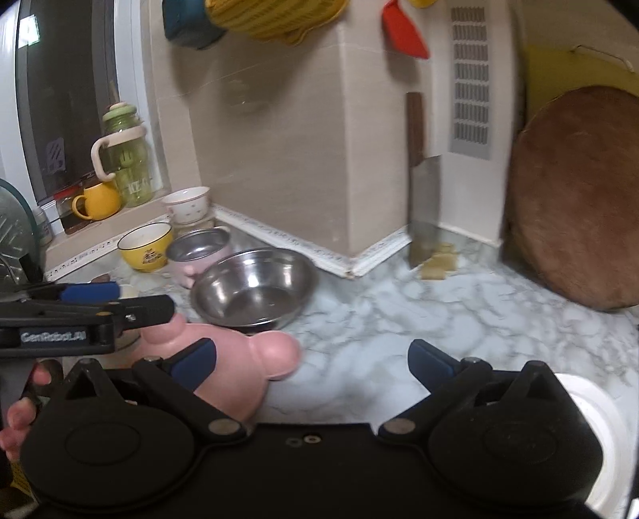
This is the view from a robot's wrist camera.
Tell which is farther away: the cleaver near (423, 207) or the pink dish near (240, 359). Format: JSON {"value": "cleaver"}
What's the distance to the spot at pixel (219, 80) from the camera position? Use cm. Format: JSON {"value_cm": 45.6}
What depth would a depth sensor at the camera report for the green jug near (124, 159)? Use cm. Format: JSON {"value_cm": 55.5}
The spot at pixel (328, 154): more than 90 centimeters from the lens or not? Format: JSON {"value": false}
